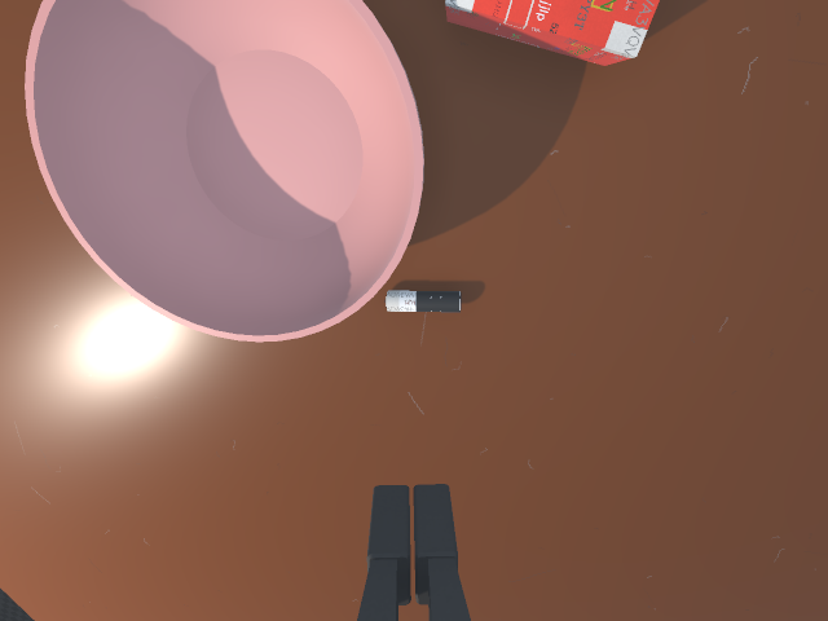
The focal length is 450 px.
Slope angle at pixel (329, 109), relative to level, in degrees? 0
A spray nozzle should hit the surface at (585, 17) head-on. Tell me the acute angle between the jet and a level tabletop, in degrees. 90
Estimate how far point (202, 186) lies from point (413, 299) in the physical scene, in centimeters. 15.4
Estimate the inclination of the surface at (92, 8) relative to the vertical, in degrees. 11
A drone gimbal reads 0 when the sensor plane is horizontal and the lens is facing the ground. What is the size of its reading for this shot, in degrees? 25
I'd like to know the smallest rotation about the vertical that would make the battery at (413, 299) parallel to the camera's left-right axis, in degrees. 1
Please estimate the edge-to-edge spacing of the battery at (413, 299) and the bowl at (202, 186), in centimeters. 3.2
